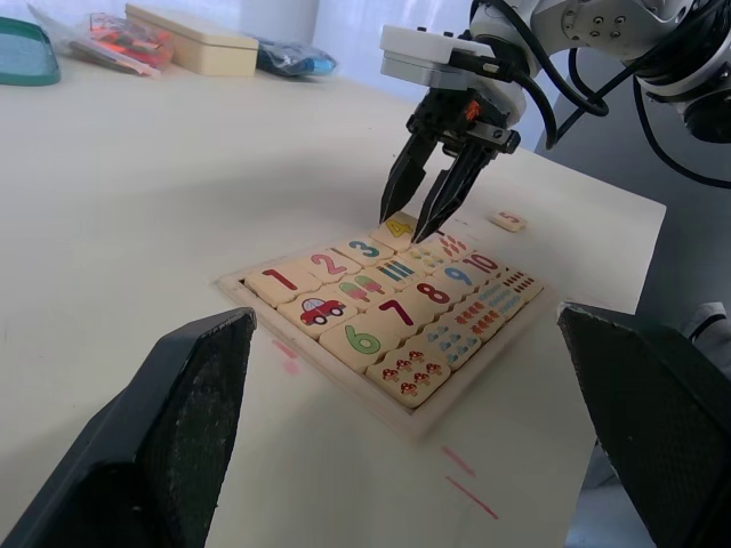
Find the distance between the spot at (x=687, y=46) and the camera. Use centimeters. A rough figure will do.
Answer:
About 29 cm.
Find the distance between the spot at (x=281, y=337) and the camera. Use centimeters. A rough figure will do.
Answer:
About 21 cm.
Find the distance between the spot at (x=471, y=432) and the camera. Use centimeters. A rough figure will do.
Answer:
About 19 cm.
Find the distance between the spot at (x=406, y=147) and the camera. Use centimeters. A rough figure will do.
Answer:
About 33 cm.
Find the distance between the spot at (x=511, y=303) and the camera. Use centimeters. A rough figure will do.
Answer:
About 29 cm.
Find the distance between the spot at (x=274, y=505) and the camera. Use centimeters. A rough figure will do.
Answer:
About 14 cm.
